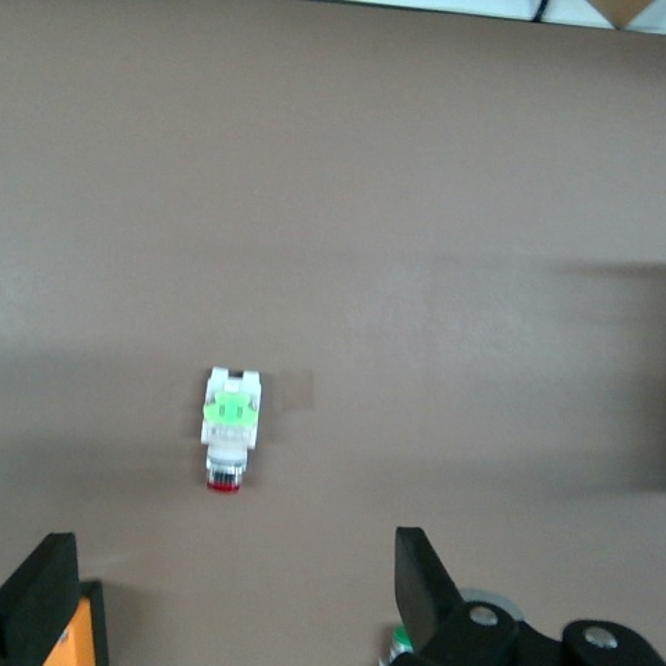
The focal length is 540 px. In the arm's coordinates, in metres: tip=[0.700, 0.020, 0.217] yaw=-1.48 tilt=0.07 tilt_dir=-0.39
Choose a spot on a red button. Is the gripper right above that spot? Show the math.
Red button: at (229, 428)
Going straight down, the gripper lands at: (248, 425)
Gap right in the image ≈ -0.013 m
Gap up in the image ≈ -0.002 m
Image right, in the arm's axes = (cos(yaw), sin(yaw)) = (cos(-1.48), sin(-1.48)) = (0.091, -0.996)
Image up, in the arm's axes = (-sin(yaw), cos(yaw)) = (0.996, 0.091)
Move = gap right · image right + gap up · image up = -0.013 · (0.091, -0.996) + (-0.002) · (0.996, 0.091) = (-0.003, 0.013) m
Goal = tip + move = (0.700, 0.020) + (-0.003, 0.013) = (0.697, 0.033) m
Distance to move = √((-0.003)² + 0.013²) = 0.013 m
Lined up (within 0.02 m)? 0.013 < 0.02, so yes
